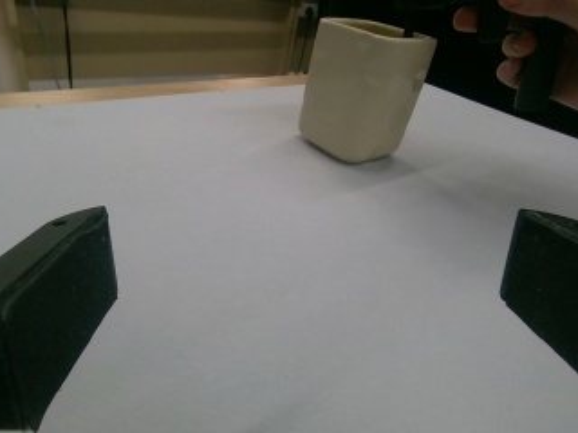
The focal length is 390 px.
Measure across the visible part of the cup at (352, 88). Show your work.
Actual span ≈ 9.5 cm
Edges: (308, 76), (412, 106)
Span in pixels = √((412 − 308)² + (106 − 76)²) = 108 px
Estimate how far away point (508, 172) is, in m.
0.402
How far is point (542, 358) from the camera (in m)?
0.203
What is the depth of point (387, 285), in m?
0.229
